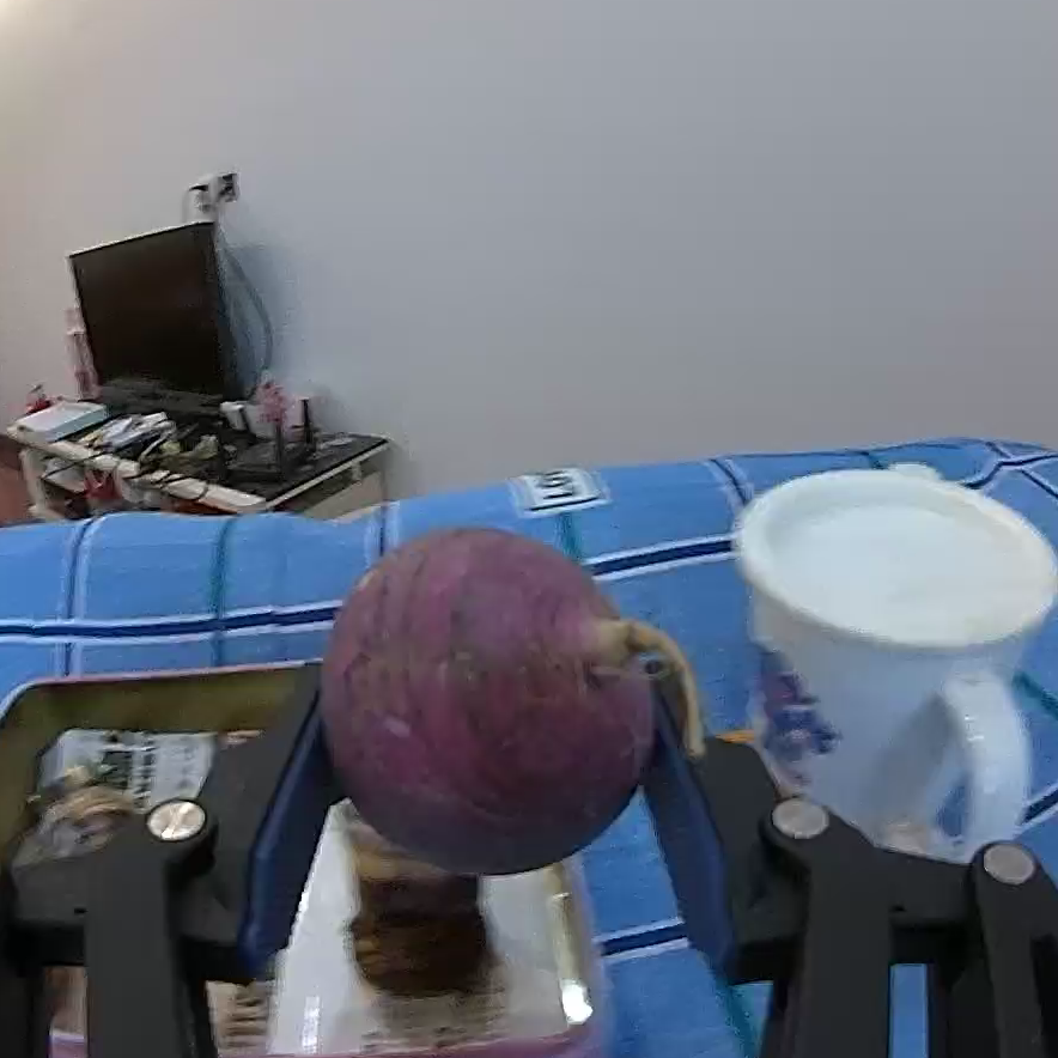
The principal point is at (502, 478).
I need the 3D location of the white printed mug in the camera's coordinate frame (x right, y down, z forward). What is it in millimetres?
Answer: [110, 25, 170]
